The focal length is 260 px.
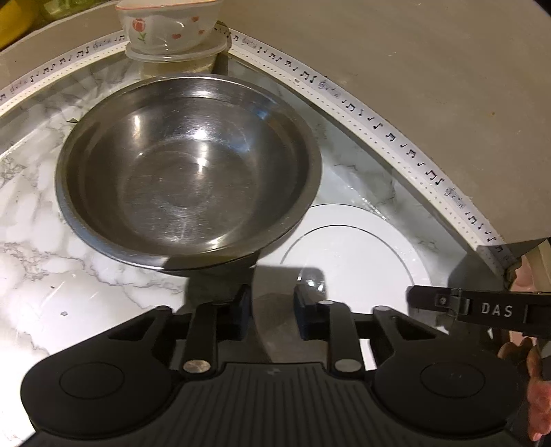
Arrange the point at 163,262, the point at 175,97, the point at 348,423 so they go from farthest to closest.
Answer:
the point at 175,97
the point at 163,262
the point at 348,423

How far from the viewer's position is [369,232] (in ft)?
0.692

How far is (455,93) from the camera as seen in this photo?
0.138 metres

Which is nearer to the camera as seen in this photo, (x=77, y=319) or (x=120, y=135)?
(x=77, y=319)

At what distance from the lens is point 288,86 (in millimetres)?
228

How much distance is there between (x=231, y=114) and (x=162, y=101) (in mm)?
67

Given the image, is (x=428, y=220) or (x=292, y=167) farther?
(x=428, y=220)

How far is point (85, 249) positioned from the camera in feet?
0.531

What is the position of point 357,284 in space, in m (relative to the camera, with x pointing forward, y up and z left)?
(0.191, -0.044, -0.067)

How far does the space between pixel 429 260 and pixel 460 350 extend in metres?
0.198

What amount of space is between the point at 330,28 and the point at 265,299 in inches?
9.11

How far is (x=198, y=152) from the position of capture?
0.739 ft

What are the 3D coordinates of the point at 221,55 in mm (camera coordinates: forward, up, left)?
(253, 207, 61)

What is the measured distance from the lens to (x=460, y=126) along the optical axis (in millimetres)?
151

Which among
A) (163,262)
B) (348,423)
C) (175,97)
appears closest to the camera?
(348,423)

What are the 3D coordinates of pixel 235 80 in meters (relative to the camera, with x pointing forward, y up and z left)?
(0.209, 0.138, 0.035)

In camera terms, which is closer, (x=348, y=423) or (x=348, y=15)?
(x=348, y=423)

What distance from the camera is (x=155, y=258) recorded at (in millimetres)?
122

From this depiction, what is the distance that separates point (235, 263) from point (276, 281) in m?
0.035

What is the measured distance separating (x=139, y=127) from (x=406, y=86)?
233 mm

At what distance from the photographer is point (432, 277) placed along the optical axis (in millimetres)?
220

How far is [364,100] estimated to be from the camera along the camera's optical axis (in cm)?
20.3

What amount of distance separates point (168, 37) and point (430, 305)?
1.044ft
